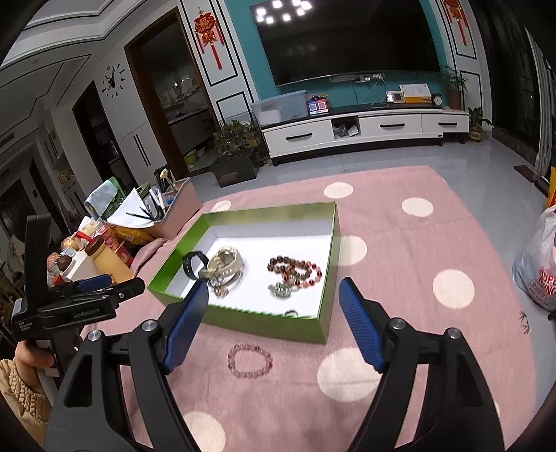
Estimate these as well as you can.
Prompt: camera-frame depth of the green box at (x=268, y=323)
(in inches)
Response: around 8.8 inches

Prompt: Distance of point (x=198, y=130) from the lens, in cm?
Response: around 332.8 centimetres

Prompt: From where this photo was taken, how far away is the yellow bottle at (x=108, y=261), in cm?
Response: around 39.2 centimetres

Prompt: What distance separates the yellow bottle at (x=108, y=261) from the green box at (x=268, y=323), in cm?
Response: around 42.5 centimetres

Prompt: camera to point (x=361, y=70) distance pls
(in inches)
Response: around 56.9 inches

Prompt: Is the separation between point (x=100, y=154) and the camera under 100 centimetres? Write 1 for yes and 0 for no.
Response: 0

